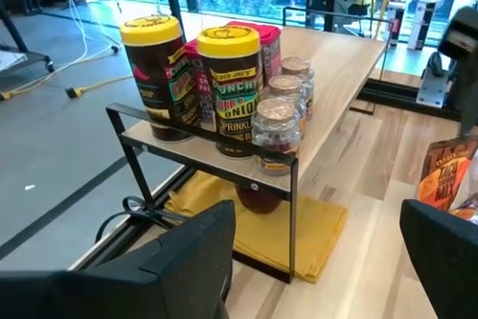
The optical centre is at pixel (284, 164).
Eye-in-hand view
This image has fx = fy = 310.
Q1. Relative to the camera, what is the 3D location of the cork-topped jar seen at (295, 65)? Give three values in metres along the axes x right, y down, z forward.
A1. (0.011, -0.099, 0.309)

